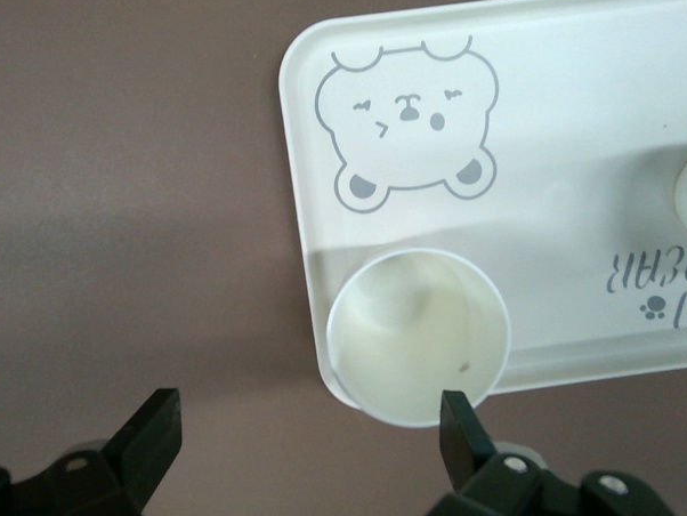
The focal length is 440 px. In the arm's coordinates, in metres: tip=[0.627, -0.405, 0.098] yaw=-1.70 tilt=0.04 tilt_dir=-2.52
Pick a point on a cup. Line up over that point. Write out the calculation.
Cup: at (417, 336)
Going straight down, the gripper lands at: (316, 332)
Error right in the image ≈ 0.061 m
Error up in the image ≈ -0.004 m
Image right, in the arm's axes = (cos(yaw), sin(yaw)) = (cos(-1.70), sin(-1.70)) = (-0.129, -0.992)
Image up, in the arm's axes = (-sin(yaw), cos(yaw)) = (0.992, -0.129)
Move = error right * image right + error up * image up = 0.061 * (-0.129, -0.992) + (-0.004) * (0.992, -0.129) = (-0.012, -0.060) m
Goal = tip + move = (0.627, -0.405) + (-0.012, -0.060) = (0.615, -0.465) m
Length of the move = sqrt((-0.012)^2 + (-0.060)^2) = 0.061 m
Already lined up (within 0.02 m)? 0.061 >= 0.02, so no
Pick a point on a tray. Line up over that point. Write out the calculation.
Tray: at (563, 139)
Going straight down, the gripper lands at: (316, 332)
Error right in the image ≈ 0.145 m
Error up in the image ≈ 0.111 m
Image right, in the arm's axes = (cos(yaw), sin(yaw)) = (cos(-1.70), sin(-1.70)) = (-0.129, -0.992)
Image up, in the arm's axes = (-sin(yaw), cos(yaw)) = (0.992, -0.129)
Move = error right * image right + error up * image up = 0.145 * (-0.129, -0.992) + 0.111 * (0.992, -0.129) = (0.091, -0.158) m
Goal = tip + move = (0.627, -0.405) + (0.091, -0.158) = (0.718, -0.563) m
Length of the move = sqrt(0.091^2 + (-0.158)^2) = 0.182 m
Already lined up (within 0.02 m)? 0.182 >= 0.02, so no
